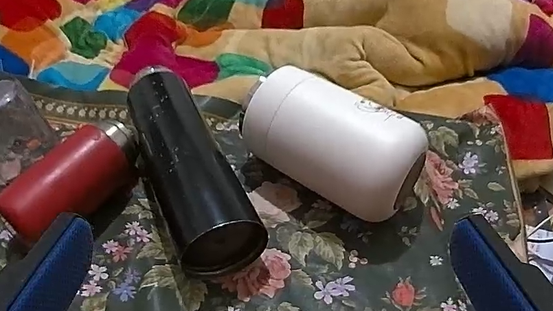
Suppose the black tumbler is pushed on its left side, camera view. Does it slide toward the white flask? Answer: yes
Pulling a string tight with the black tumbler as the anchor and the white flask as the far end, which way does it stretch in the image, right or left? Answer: right
